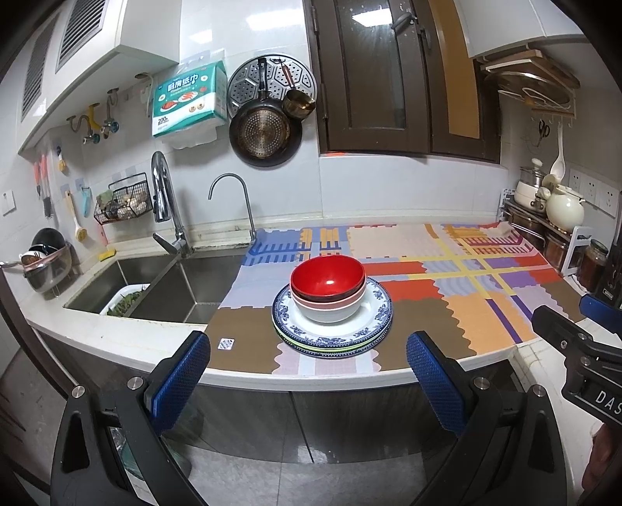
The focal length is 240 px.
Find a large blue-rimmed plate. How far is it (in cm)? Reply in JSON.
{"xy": [374, 313], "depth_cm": 38.8}
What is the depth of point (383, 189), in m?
0.715
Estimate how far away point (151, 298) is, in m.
0.577
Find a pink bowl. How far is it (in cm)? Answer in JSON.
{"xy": [338, 304], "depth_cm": 33.7}
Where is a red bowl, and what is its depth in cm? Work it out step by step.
Position in the image: (329, 278)
Edge pixels: (290, 282), (365, 275)
Apparent span = sqrt((365 - 290)**2 + (282 - 275)**2) = 75 px
Real span ~ 12.0 cm
Distance from the camera = focal length * real span / apparent span = 240 * 12.0 / 75 = 38.4 cm
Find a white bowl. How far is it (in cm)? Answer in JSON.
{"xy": [318, 315], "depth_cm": 35.4}
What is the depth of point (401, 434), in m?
0.478
